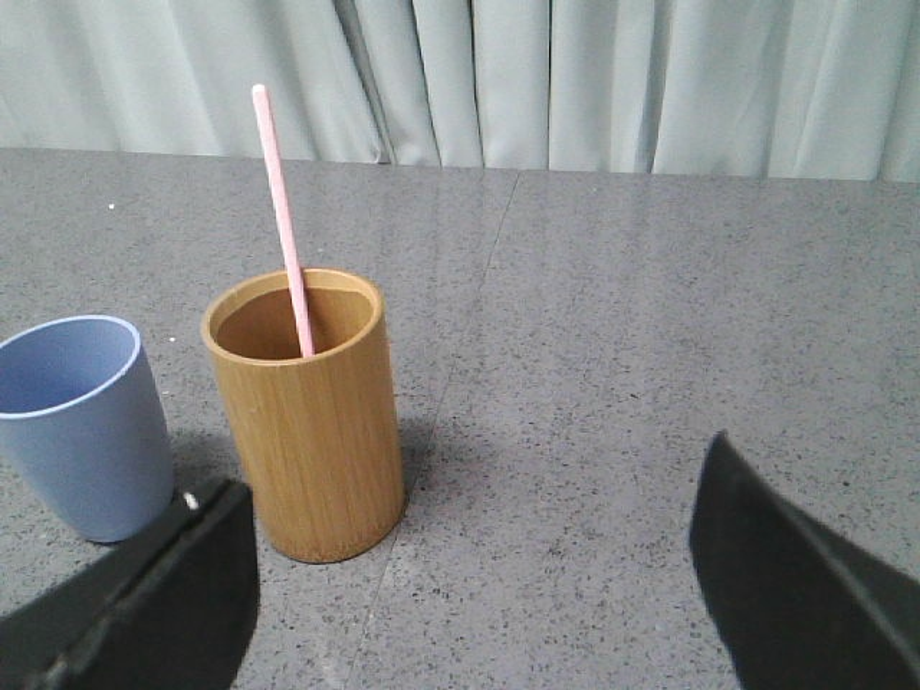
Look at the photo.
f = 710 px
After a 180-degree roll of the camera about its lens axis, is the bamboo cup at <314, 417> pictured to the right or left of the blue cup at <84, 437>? Left
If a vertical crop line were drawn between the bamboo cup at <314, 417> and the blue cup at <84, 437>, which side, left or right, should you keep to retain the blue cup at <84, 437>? Left
